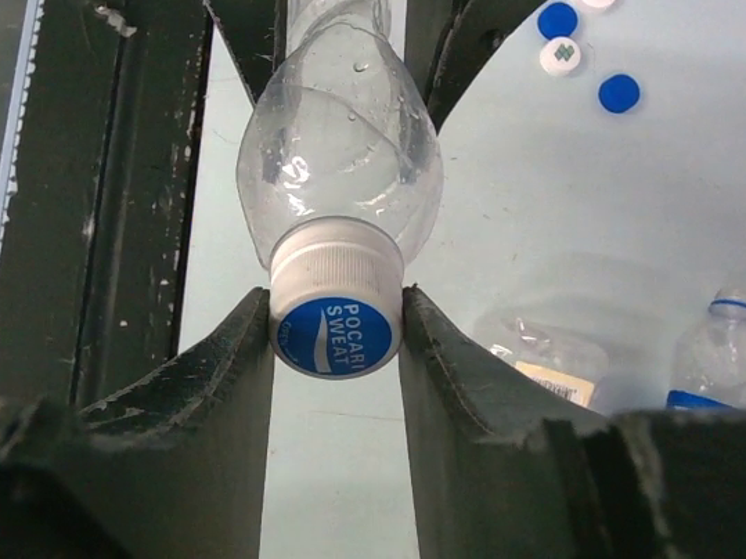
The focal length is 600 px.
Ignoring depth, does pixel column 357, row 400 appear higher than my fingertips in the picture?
no
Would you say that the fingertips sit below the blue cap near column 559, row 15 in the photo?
yes
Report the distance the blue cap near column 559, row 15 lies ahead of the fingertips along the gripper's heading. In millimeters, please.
362 mm
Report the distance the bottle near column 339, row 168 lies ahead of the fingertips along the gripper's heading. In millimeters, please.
24 mm
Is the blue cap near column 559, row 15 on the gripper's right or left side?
right
